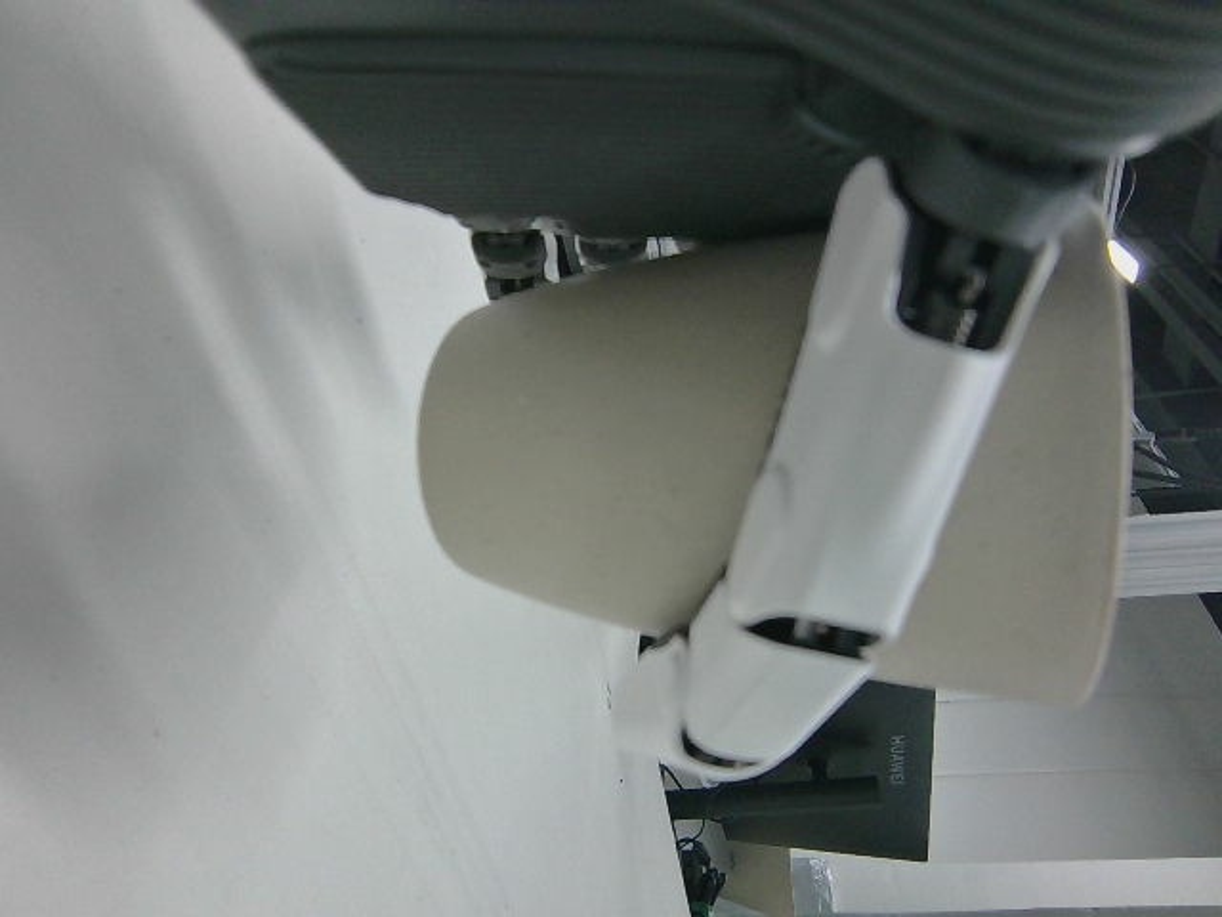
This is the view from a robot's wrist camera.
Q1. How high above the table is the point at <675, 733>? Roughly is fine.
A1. Approximately 119 mm

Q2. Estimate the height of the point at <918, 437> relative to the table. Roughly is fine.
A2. Approximately 145 mm

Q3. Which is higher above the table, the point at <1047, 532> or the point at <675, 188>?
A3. The point at <1047, 532>

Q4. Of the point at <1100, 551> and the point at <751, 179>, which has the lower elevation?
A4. The point at <751, 179>

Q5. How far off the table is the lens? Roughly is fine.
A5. Approximately 132 mm

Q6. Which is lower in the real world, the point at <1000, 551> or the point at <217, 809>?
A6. The point at <217, 809>

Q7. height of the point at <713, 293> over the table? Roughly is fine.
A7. Approximately 128 mm

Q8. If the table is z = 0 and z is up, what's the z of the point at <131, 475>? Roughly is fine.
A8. Approximately 0 mm

